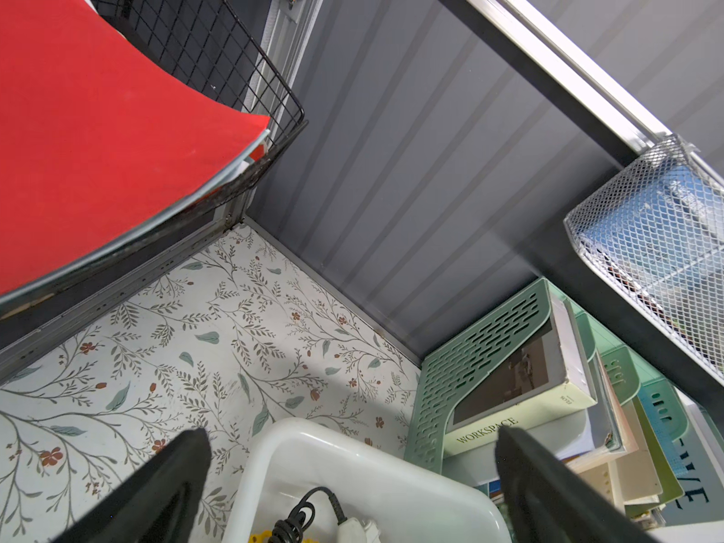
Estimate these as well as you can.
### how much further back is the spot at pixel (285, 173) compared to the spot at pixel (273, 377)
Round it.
10 cm

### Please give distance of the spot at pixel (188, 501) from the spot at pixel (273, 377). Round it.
37 cm

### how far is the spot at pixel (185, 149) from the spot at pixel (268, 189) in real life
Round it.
44 cm

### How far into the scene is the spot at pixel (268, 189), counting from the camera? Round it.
57 cm

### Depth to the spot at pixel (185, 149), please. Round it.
15 cm

